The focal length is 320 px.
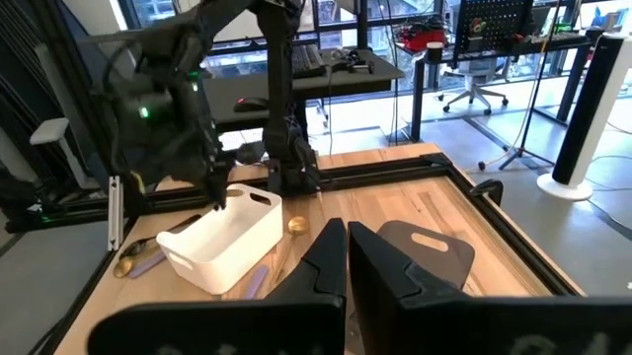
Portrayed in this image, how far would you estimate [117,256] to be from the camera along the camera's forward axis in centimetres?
61.6

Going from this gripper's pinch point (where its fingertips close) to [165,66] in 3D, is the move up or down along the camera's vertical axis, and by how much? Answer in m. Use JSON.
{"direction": "up", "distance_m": 0.163}

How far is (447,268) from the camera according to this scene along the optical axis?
497 millimetres

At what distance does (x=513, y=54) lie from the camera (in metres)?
2.172

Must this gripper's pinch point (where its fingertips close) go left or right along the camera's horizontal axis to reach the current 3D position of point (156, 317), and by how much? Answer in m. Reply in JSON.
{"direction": "left", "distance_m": 0.028}

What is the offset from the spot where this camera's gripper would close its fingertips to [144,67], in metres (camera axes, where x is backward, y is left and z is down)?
(-0.315, 0.248, -0.165)

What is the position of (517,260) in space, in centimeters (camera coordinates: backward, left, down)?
(-52.7, -32.5, 13.9)

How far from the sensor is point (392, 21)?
321.5cm

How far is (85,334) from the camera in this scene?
47.3cm

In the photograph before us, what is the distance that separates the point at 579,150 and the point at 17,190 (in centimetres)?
258.1

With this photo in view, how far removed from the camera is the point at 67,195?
8.351 feet

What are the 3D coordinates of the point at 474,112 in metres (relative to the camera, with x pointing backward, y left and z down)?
(-3.380, -1.616, -0.683)

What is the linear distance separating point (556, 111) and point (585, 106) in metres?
1.596

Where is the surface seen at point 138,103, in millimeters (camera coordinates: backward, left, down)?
(-384, 222, -90)

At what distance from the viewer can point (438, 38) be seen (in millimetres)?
2357

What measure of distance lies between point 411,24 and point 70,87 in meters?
2.733

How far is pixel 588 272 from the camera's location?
60.88 inches

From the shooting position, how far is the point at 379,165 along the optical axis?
31.92 inches

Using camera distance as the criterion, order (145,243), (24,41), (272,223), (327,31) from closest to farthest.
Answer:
1. (272,223)
2. (145,243)
3. (24,41)
4. (327,31)

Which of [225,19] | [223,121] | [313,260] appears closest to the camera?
[313,260]

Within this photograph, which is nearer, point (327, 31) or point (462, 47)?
point (462, 47)

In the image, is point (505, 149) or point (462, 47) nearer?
point (462, 47)

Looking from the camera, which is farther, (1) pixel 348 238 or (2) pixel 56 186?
(2) pixel 56 186

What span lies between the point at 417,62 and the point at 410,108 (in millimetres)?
917

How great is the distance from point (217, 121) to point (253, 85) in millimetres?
371

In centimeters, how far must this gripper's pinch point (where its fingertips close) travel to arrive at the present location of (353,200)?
61.0

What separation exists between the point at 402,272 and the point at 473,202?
2.188 feet
